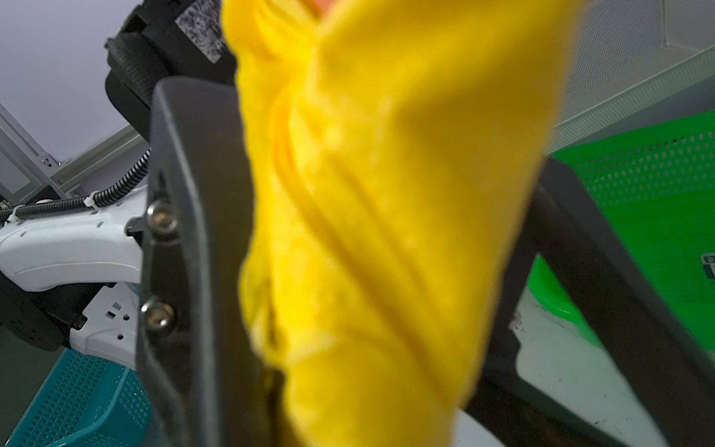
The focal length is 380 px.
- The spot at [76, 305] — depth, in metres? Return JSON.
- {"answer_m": 0.331}
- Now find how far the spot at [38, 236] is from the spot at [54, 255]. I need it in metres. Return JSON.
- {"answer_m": 0.018}
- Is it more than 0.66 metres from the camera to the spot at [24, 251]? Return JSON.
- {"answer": false}
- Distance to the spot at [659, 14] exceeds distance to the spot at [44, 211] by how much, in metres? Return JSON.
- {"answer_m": 0.269}
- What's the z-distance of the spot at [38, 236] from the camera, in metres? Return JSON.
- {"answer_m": 0.260}
